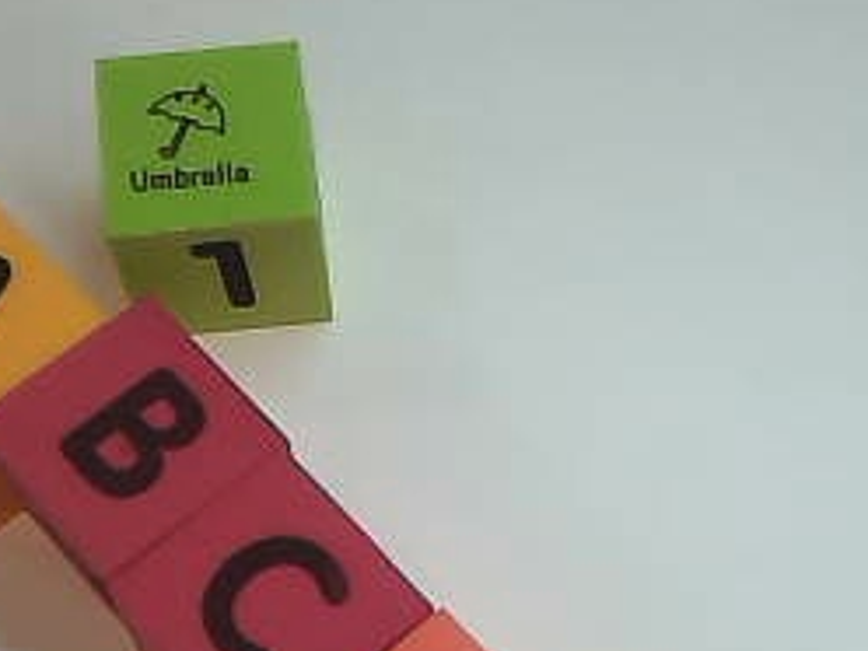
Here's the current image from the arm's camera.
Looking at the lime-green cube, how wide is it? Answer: 0.05 m.
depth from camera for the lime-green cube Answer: 0.39 m.
